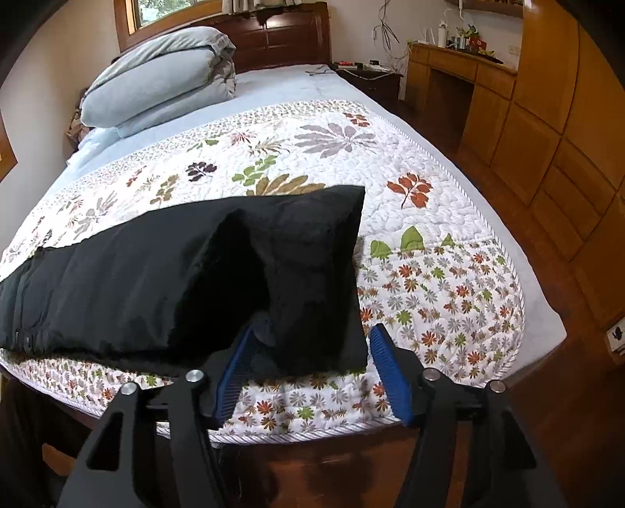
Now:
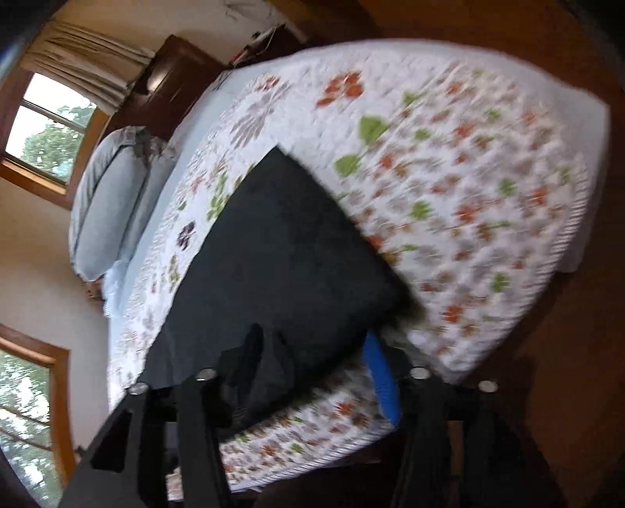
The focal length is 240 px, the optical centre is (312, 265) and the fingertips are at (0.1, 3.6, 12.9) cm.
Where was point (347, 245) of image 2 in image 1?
[349, 302]
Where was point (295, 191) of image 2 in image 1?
[340, 234]
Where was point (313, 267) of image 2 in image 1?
[320, 301]
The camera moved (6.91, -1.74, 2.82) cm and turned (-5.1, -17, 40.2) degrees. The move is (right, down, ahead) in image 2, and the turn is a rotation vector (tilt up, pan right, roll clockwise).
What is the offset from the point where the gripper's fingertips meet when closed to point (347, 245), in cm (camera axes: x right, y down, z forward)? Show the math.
Match in image 1: (349, 302)
Lens distortion: small
With the camera's turn undone = (349, 302) rotated by (5.1, 17, -40.2) degrees = (431, 223)
Disparity in x = 431 - 347 = 84 px
Pixels from centre = 431 - 312 = 119 px
Depth = (focal length * move right - pixels from centre * move ahead) / disparity = (240 * 6.91 - 119 * 2.82) / 84 = (1658.4 - 335.58) / 84 = 1322.82 / 84 = 15.7 cm
Right of the camera = (x - centre x) * depth / focal length = (347 - 312) * 15.7 / 240 = 2.3 cm
Down from the camera = (y - centre y) * depth / focal length = (245 - 265) * 15.7 / 240 = -1.3 cm
From the fingertips = (right, down, depth) - fingertips = (2.3, -1.3, 15.7) - (0.1, 3.6, 12.9) = (2.2, -4.9, 2.8) cm
If I closed now, would that point be between the fingertips? no
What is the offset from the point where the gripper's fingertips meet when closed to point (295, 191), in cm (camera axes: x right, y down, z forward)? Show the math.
Match in image 1: (340, 234)
Lens distortion: small
With the camera's turn undone = (340, 234) rotated by (5.1, 17, -40.2) degrees = (374, 174)
Disparity in x = 374 - 295 = 79 px
Pixels from centre = 374 - 312 = 62 px
Depth = (focal length * move right - pixels from centre * move ahead) / disparity = (240 * 6.91 - 62 * 2.82) / 79 = (1658.4 - 174.84) / 79 = 1483.56 / 79 = 18.8 cm
Right of the camera ≈ -1.3 cm
Down from the camera ≈ -6.0 cm
From the fingertips = (right, down, depth) - fingertips = (-1.3, -6.0, 18.8) - (0.1, 3.6, 12.9) = (-1.4, -9.6, 5.9) cm
If I closed now, would that point be between the fingertips? no
